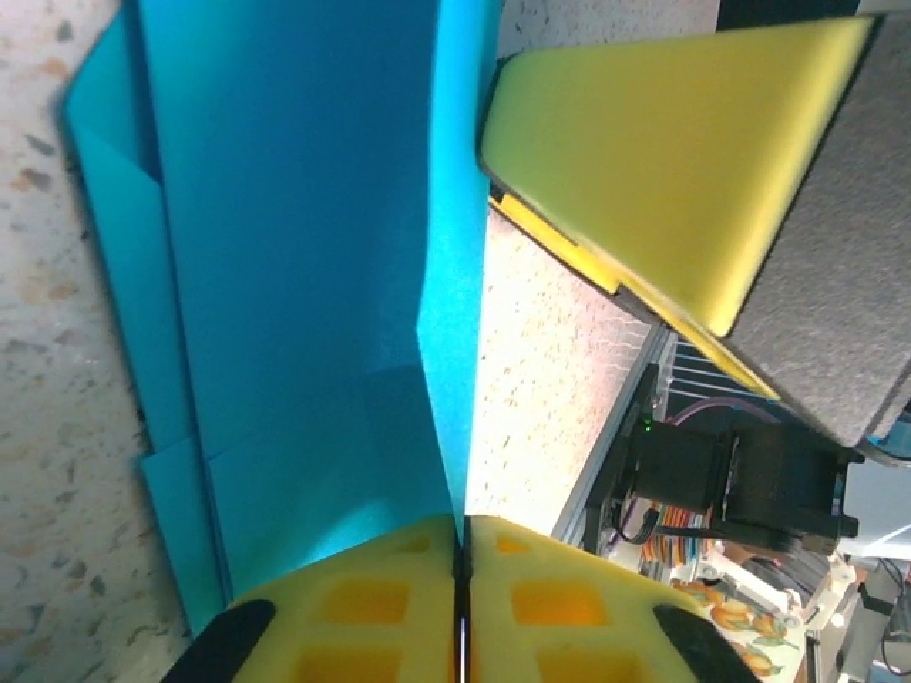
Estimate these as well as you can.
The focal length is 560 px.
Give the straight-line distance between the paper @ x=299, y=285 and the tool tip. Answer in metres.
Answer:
0.050 m.
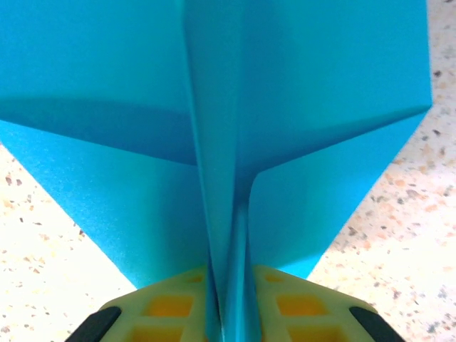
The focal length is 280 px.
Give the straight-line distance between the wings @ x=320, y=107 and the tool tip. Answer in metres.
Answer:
0.061 m.
